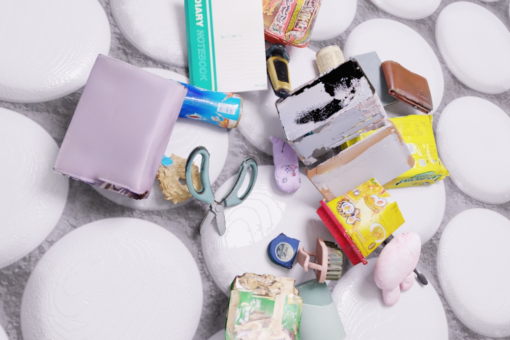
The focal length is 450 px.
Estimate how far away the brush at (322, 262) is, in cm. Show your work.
Opposite edges: (297, 260), (343, 260)
Real span across the view ≈ 7.8 cm
Apparent span = 343 - 297 = 46 px
Distance from the camera = focal length · real span / apparent span = 450 · 7.8 / 46 = 76.3 cm
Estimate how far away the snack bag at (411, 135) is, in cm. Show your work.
Opposite edges: (341, 148), (432, 121)
Real span across the view ≈ 19.9 cm
Apparent span = √((432 - 341)² + (148 - 121)²) = 95 px
Distance from the camera = focal length · real span / apparent span = 450 · 19.9 / 95 = 94.3 cm
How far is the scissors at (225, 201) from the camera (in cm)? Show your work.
Opposite edges: (199, 146), (200, 233)
Real span across the view ≈ 15.4 cm
Apparent span = √((200 - 199)² + (233 - 146)²) = 87 px
Distance from the camera = focal length · real span / apparent span = 450 · 15.4 / 87 = 79.7 cm
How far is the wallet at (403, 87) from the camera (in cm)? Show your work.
Opposite edges: (382, 62), (429, 112)
Real span across the view ≈ 15.0 cm
Apparent span = √((429 - 382)² + (112 - 62)²) = 69 px
Distance from the camera = focal length · real span / apparent span = 450 · 15.0 / 69 = 97.8 cm
